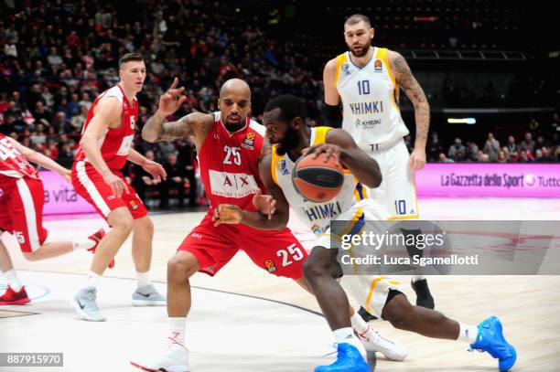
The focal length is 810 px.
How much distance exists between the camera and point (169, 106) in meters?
4.64

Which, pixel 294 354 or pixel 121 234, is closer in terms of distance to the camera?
pixel 294 354

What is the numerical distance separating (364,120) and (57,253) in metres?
2.77

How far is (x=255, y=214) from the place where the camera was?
4176 mm

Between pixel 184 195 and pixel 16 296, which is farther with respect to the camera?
pixel 184 195

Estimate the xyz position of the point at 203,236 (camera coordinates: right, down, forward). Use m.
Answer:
(-0.43, 0.29, 4.62)

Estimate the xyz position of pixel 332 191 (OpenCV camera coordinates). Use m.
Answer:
(0.25, 0.03, 3.84)

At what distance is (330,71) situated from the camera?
5.80 meters

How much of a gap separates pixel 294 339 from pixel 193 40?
56.2 ft

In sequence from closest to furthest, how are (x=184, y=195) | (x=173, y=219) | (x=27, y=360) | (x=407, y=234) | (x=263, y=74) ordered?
(x=27, y=360), (x=407, y=234), (x=173, y=219), (x=184, y=195), (x=263, y=74)

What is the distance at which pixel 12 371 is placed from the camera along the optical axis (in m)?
4.23

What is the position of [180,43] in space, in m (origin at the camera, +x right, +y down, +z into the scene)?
(-2.53, -3.64, 20.75)

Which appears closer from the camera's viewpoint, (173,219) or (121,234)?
(121,234)

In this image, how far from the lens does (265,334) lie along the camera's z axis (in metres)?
5.14

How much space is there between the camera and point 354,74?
5734 mm

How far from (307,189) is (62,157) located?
446 inches

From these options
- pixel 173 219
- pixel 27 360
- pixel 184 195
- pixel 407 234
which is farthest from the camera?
pixel 184 195

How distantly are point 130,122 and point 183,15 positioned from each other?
53.6 feet

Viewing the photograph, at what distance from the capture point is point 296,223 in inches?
479

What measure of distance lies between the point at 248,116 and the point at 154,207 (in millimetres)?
10538

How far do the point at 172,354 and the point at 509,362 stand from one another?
1.71 m

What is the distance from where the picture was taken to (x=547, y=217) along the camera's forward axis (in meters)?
12.7

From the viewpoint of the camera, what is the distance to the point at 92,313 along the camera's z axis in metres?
5.68
